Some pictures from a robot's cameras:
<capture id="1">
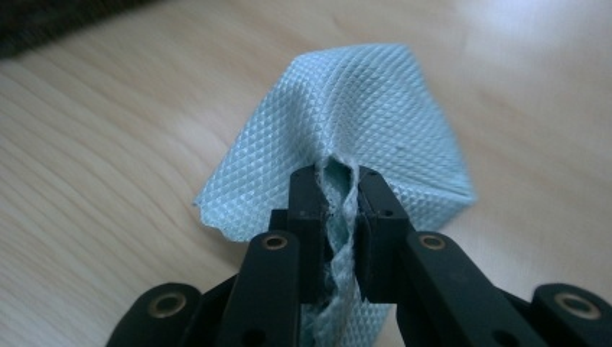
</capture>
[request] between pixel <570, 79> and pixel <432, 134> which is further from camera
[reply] pixel <570, 79>
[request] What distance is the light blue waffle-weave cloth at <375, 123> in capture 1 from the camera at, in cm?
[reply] ~12.7 cm
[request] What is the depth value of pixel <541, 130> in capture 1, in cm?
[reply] ~15.8 cm
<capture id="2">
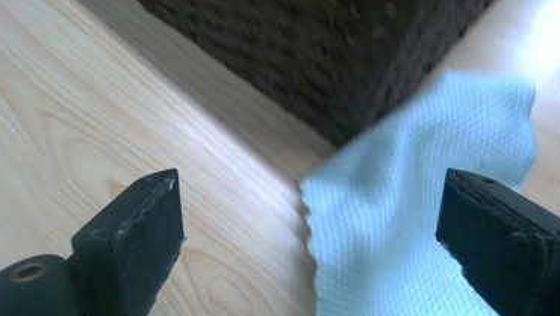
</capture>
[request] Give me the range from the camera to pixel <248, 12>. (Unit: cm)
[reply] ~16.3 cm
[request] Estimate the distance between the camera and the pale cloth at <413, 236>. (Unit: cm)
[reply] ~16.1 cm
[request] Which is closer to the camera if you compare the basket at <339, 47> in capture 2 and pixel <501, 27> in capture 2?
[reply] the basket at <339, 47> in capture 2
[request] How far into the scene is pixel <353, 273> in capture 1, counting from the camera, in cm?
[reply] ~8.6 cm
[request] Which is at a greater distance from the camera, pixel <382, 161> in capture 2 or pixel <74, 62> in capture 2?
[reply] pixel <74, 62> in capture 2
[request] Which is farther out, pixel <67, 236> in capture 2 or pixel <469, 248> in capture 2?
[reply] pixel <67, 236> in capture 2
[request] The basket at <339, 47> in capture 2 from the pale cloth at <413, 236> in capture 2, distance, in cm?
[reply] ~9.7 cm
